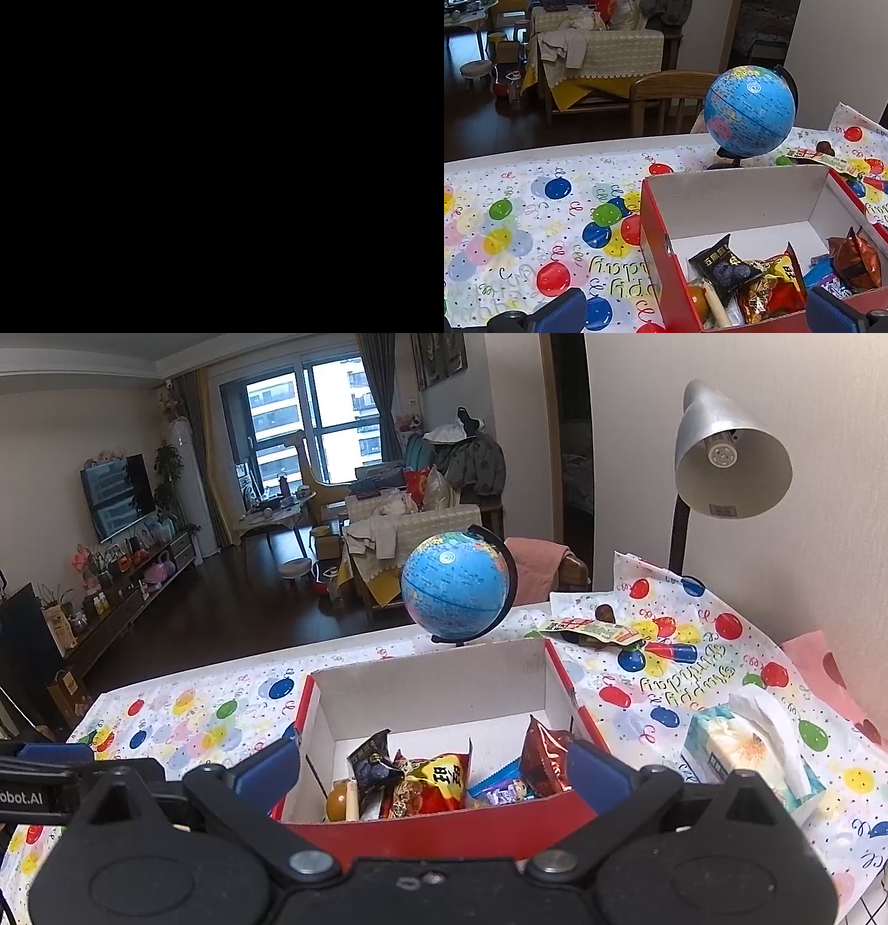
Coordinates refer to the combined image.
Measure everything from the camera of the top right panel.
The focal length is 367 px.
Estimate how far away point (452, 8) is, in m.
2.58
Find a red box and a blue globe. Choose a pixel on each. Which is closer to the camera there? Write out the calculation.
Red box: pixel (674, 270), depth ≈ 33.7 cm
Blue globe: pixel (750, 111), depth ≈ 48.4 cm
Depths: 33.7 < 48.4
Closer to the camera: red box
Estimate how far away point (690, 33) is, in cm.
207.1
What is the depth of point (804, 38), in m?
1.15
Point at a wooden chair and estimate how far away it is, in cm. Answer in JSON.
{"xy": [667, 96], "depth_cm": 95.8}
